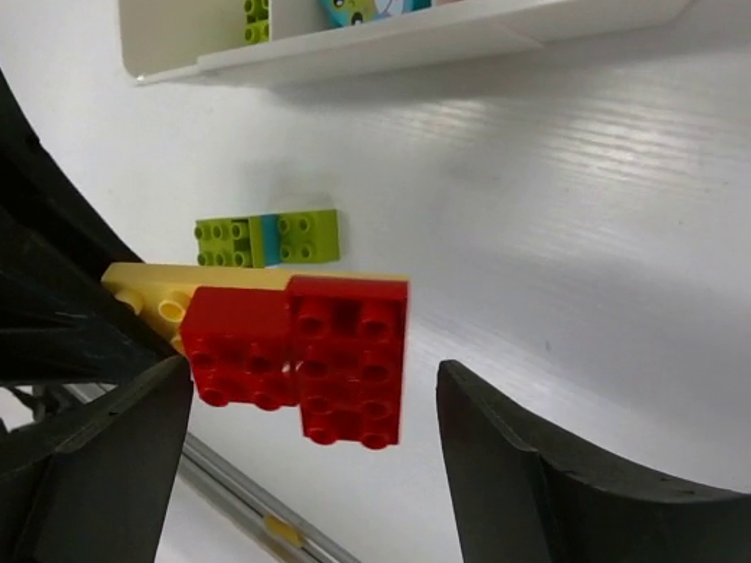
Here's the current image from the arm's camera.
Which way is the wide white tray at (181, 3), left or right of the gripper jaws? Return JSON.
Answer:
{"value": "left"}
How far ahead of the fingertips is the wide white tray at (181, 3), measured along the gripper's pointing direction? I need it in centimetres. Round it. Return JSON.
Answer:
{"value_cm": 25}
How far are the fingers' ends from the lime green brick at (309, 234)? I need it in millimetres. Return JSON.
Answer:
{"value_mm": 194}
